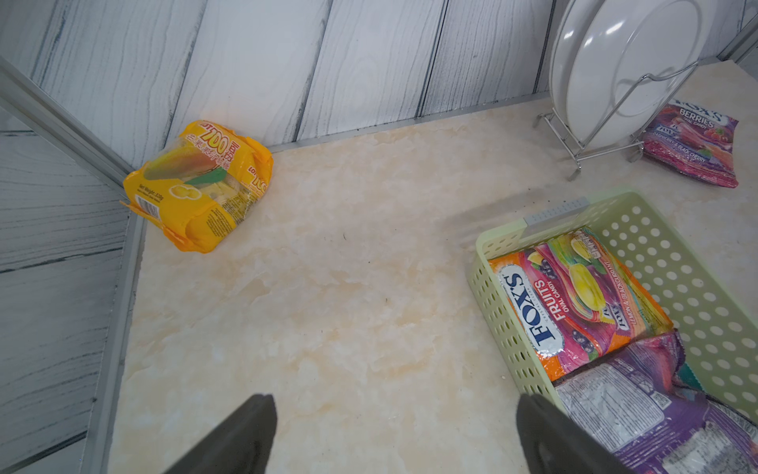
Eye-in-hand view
jaw tip to the yellow bag at x=193, y=191 distance - 14.8 in
lateral correction for the basket at x=635, y=229 - right
TCP advance needed to reach the basket at x=635, y=229 - 8.8 in
